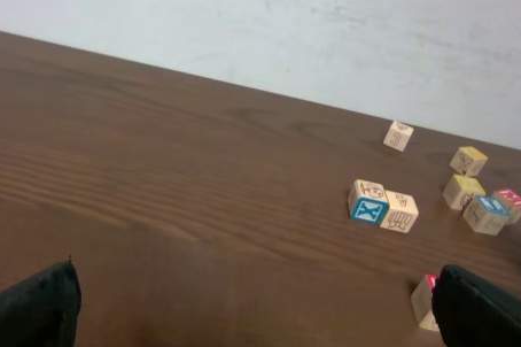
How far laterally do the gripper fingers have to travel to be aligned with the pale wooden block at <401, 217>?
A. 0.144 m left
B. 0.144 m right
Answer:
B. 0.144 m right
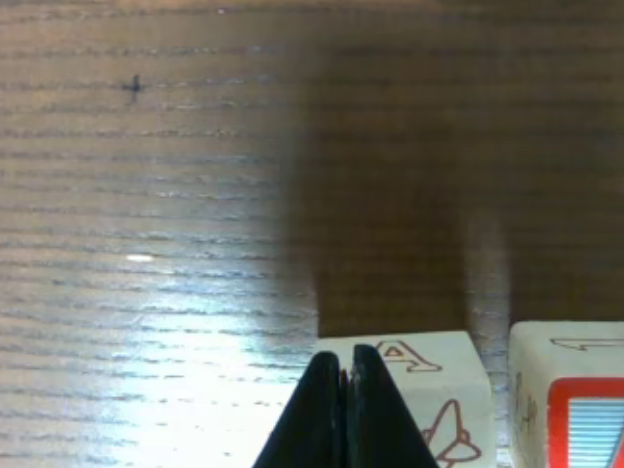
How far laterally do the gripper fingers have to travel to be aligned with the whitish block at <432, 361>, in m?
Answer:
0.018 m right.
